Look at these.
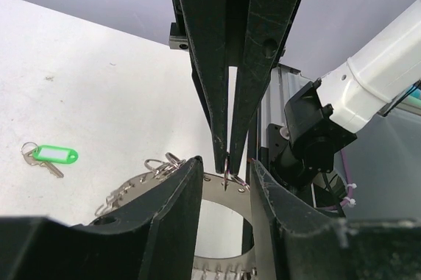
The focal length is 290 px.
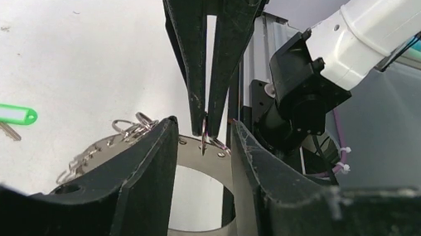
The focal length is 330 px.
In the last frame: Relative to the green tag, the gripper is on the right.
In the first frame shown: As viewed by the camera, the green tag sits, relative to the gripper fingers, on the left.
